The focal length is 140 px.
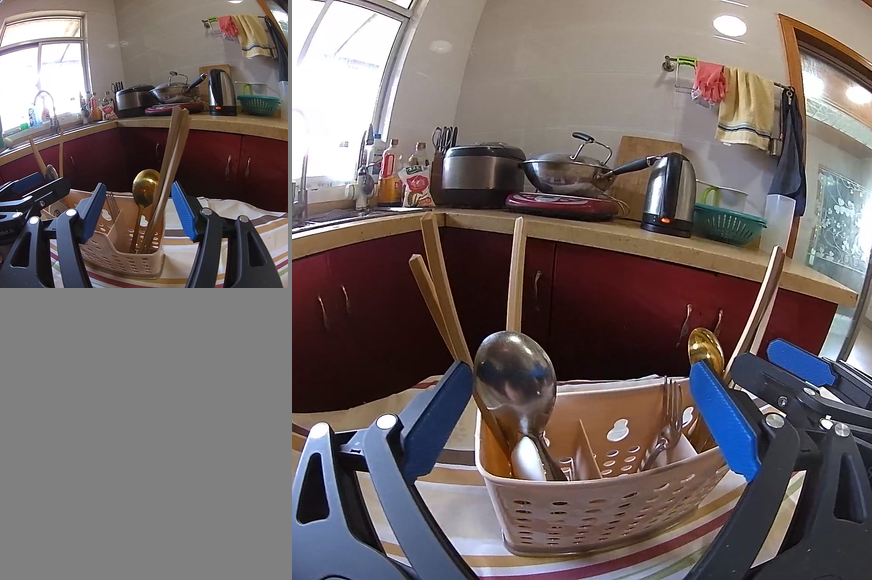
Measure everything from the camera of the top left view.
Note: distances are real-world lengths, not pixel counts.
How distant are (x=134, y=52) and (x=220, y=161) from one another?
148.8cm

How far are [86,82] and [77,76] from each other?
0.435 feet

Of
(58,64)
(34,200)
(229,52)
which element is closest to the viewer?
(34,200)

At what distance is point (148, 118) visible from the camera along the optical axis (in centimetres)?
75.0

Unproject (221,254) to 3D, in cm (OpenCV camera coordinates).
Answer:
(14.9, 20.0, 15.7)

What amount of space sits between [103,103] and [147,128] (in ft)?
2.12

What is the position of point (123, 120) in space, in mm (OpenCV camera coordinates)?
(-129, -151, 850)

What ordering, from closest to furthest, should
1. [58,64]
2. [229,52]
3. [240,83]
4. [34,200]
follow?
[34,200] < [240,83] < [229,52] < [58,64]

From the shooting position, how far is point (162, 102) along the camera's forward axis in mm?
842

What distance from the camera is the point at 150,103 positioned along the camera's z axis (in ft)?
3.21

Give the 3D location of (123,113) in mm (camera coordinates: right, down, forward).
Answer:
(-154, -234, 999)

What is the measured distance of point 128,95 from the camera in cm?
92.7

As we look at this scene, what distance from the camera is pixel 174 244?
0.699 feet

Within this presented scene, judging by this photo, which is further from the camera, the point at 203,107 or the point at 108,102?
the point at 108,102

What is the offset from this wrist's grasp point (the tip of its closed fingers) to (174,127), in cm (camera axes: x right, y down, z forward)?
(3.3, -5.9, 0.0)

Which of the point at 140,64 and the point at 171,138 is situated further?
the point at 140,64

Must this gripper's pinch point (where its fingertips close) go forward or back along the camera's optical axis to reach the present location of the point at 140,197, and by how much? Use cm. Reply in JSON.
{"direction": "forward", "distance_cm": 3.1}

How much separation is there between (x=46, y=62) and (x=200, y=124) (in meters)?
1.57

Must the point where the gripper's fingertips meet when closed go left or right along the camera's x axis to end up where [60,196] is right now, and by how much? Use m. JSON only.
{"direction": "left", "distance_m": 0.076}

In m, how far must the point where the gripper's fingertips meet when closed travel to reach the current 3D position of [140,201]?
0.04

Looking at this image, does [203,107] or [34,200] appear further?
[203,107]

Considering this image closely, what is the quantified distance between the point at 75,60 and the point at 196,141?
1552mm

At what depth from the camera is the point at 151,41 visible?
1126 millimetres

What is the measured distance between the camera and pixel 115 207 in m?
0.17

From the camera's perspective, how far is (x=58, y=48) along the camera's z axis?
1.03 meters

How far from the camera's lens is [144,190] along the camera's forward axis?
0.527ft

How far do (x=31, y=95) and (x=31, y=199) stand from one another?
141.8cm
